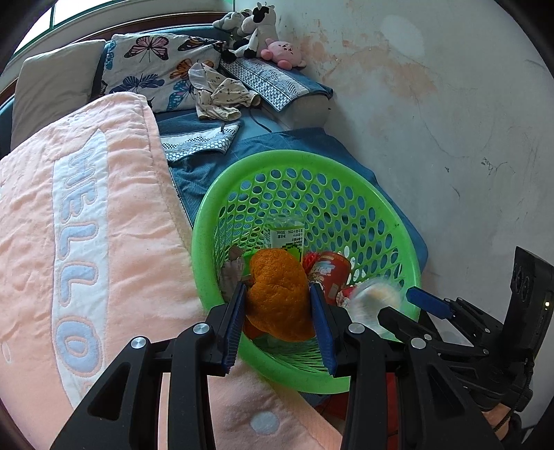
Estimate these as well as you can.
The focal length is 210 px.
the point at 179,165 camera depth = 584 mm.
range the point at 157,201 to the point at 281,274 = 146 mm.
depth reading for the point at 238,146 = 676 mm.
